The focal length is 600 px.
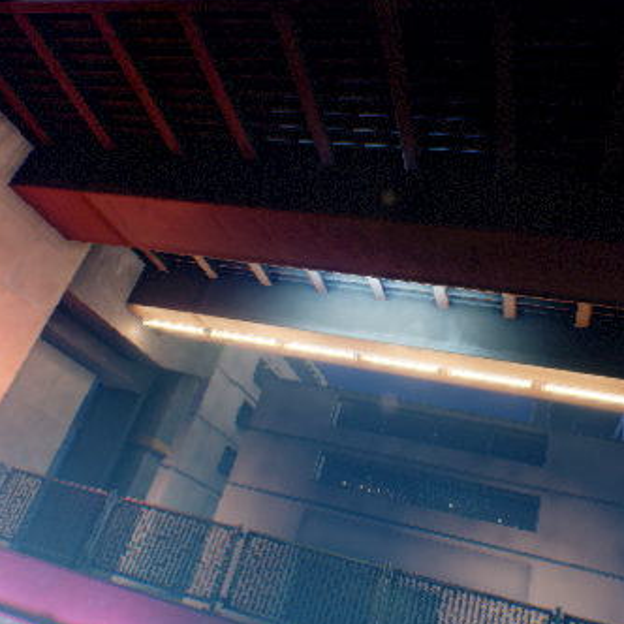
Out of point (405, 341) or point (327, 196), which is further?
point (405, 341)

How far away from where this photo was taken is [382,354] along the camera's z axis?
16.6 metres

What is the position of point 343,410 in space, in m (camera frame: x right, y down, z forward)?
(1.93, 5.43, 33.76)

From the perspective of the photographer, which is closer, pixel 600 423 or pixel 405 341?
pixel 405 341

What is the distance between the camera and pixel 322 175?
11874 mm

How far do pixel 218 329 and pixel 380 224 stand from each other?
892cm

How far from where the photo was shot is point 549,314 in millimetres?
14740

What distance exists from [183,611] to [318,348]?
354 inches

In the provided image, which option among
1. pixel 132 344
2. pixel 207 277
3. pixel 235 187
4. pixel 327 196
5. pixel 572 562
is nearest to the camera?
pixel 327 196

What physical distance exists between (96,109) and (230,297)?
21.2 ft

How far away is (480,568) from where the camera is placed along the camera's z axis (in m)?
27.1

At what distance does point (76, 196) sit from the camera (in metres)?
13.9

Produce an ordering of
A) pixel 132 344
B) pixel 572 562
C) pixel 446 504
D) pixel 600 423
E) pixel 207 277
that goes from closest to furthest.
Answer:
pixel 207 277 < pixel 132 344 < pixel 572 562 < pixel 446 504 < pixel 600 423

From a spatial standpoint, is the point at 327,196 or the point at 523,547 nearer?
the point at 327,196

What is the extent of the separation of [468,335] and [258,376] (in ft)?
95.9

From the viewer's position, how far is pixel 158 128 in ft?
42.2

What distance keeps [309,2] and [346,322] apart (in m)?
8.97

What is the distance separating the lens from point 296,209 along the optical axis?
11.6 meters

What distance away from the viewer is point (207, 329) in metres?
19.0

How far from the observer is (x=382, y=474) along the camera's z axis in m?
31.4

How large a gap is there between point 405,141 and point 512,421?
22337 millimetres

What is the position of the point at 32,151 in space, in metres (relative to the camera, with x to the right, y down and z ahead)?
(-6.37, -3.78, 14.84)

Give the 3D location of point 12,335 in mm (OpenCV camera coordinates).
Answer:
(-6868, 504, 15164)
